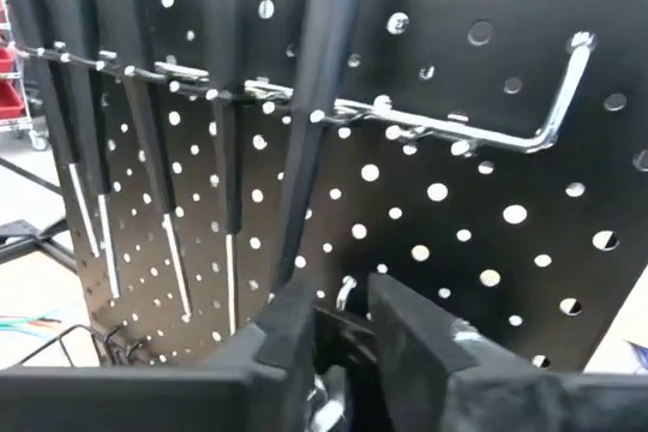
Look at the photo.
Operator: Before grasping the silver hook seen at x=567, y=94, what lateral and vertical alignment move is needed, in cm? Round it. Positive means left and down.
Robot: [-6, -5]
